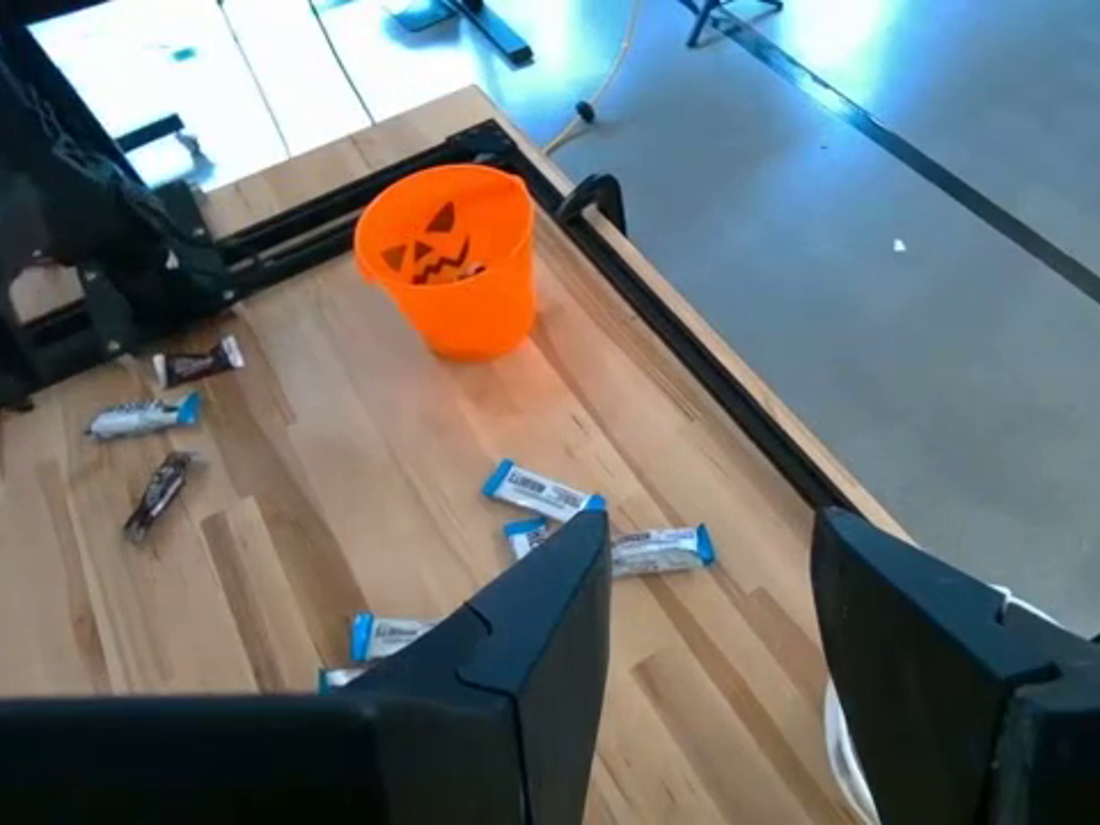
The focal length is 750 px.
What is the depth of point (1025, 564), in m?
1.44
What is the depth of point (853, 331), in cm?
178.6
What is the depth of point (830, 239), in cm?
196.2
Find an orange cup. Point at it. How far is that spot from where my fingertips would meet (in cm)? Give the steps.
Where the fingertips would meet: pixel (724, 538), depth: about 10.9 cm
Orange cup: pixel (445, 228), depth: about 68.4 cm
Forward = object depth - fingertip depth = 68.4 - 10.9 = 57.5 cm
Right of the fingertips: about -20.1 cm
Down from the fingertips: about -18.8 cm
Straight-line distance = sqrt(forward^2 + right^2 + down^2) = sqrt(57.5^2 + (-20.1)^2 + (-18.8)^2) = 63.7 cm
